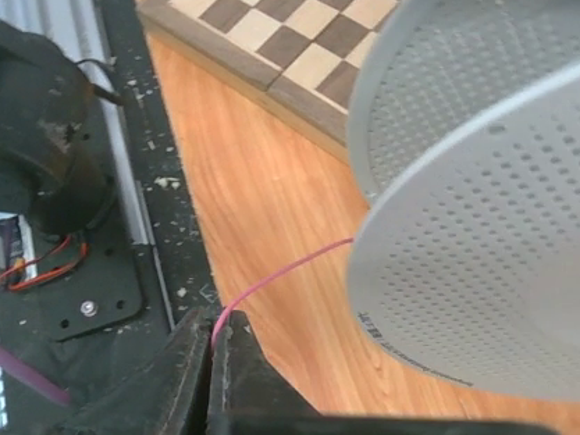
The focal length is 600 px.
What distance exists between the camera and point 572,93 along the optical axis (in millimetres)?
122

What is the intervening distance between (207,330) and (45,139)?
22.3 centimetres

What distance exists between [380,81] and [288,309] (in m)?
0.210

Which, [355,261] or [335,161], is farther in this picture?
[335,161]

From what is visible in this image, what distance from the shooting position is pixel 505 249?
16.5 centimetres

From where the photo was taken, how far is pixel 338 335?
0.370 m

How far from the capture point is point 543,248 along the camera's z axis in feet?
0.534

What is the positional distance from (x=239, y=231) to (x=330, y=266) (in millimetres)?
67

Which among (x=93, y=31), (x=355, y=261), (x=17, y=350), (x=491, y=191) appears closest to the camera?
(x=491, y=191)

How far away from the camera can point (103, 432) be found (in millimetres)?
70

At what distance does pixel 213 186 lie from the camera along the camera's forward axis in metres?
0.426

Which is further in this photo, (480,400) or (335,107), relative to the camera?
(335,107)

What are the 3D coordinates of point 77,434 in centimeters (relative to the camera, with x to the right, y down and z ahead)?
(-2.6, 2.6, 6.9)

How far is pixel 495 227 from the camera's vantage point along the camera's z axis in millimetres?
157

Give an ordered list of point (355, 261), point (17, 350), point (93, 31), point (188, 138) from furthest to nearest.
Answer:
point (93, 31) → point (188, 138) → point (17, 350) → point (355, 261)

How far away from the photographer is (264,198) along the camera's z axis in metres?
0.417

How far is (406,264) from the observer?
17.5cm

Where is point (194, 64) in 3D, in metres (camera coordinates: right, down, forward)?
(-0.077, -0.120, 0.474)

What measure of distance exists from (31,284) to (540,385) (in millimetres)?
321

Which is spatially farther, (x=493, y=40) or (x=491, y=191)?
(x=493, y=40)

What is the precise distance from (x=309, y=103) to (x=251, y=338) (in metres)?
0.313

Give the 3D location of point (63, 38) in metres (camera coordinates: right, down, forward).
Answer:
(-0.192, -0.152, 0.497)
